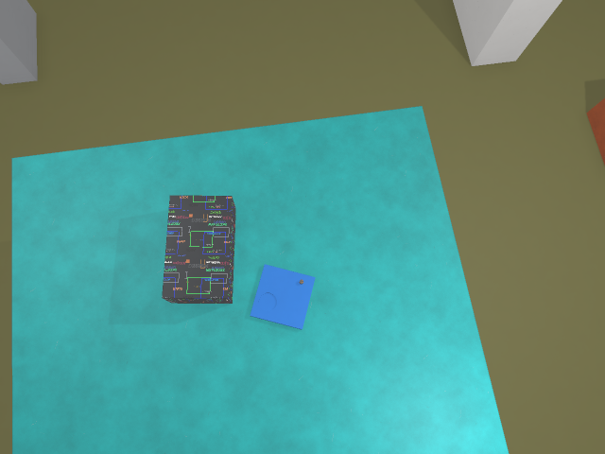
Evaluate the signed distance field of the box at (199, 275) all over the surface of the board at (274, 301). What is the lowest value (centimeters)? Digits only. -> 4.5
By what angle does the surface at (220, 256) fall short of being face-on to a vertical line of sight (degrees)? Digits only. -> 0
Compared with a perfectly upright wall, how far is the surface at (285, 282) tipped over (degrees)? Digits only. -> 90
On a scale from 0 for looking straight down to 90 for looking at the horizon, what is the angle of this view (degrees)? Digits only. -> 16
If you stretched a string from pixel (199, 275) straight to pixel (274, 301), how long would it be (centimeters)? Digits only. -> 17.7
